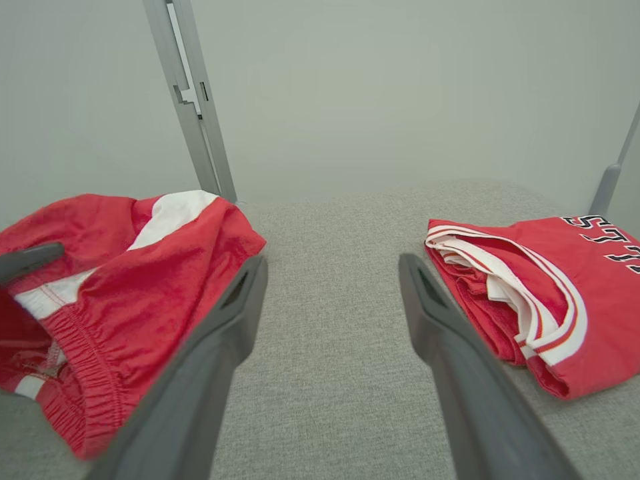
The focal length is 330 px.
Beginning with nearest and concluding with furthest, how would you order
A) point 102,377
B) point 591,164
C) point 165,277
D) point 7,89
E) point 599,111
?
point 102,377 → point 165,277 → point 7,89 → point 599,111 → point 591,164

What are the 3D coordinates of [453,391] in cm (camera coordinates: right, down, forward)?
(2.8, 3.2, 6.8)

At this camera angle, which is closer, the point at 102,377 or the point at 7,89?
the point at 102,377

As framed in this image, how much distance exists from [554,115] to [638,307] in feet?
2.15

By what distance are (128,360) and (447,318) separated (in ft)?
0.67

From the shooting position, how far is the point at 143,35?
586 mm

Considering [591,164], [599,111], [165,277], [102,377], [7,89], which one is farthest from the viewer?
[591,164]

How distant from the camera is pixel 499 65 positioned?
0.66 m

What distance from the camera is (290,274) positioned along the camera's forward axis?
31.4 centimetres

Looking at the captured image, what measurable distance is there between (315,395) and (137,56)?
2.238 ft

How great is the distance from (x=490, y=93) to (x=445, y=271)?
57.2 centimetres

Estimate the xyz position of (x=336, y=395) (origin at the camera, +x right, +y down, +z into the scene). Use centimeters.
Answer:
(1.1, 10.2, 21.5)

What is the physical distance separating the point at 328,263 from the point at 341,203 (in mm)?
147

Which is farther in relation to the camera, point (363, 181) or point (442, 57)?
point (363, 181)

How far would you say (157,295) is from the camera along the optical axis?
24.0 cm

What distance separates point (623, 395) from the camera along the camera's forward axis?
0.20m

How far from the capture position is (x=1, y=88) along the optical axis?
1.993ft

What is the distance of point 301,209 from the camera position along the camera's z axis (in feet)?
1.43

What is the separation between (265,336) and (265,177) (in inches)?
21.63

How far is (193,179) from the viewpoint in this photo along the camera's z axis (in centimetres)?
73.8

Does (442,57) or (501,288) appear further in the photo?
(442,57)

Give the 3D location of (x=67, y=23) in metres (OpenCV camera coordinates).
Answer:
(-0.454, -0.390, 0.564)

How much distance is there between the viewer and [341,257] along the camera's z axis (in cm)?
33.2
